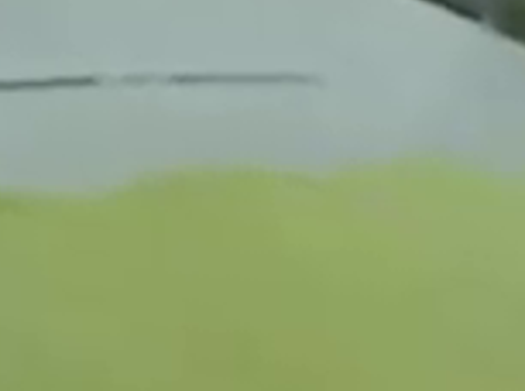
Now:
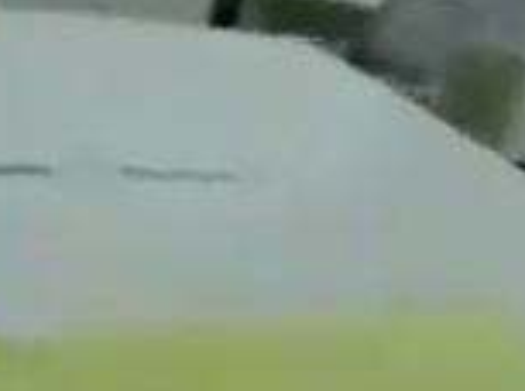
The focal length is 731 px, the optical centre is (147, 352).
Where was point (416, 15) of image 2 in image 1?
out of view
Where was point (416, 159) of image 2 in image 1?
[484, 63]
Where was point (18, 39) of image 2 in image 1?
out of view
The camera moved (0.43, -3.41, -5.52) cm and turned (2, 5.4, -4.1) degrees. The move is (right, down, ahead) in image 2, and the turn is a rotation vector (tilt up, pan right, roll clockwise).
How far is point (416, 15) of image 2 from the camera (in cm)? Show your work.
Same point in image 1: out of view, so can't triangulate
Depth ≈ 219.6 cm
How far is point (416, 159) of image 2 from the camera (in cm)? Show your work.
Same point in image 1: (484, 63)
Lens distortion: too large to triangulate
Depth ≈ 70.4 cm
